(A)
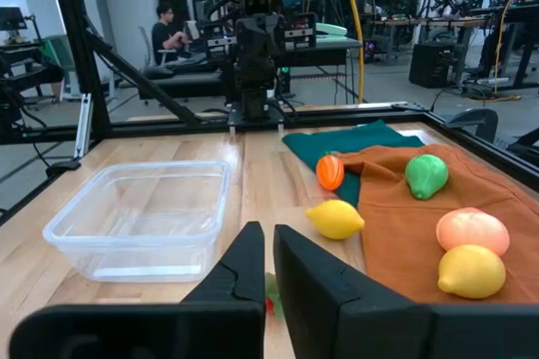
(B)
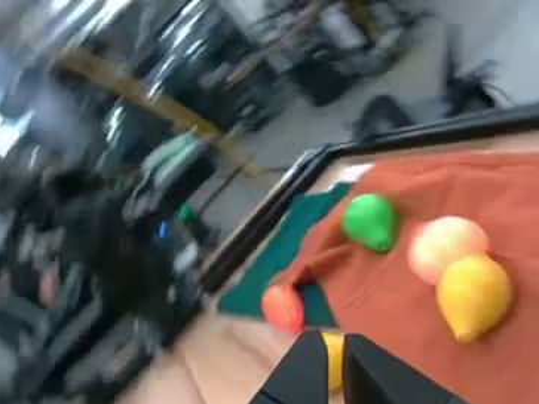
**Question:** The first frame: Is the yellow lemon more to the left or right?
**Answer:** right

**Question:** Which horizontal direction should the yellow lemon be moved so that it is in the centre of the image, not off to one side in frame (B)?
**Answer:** left

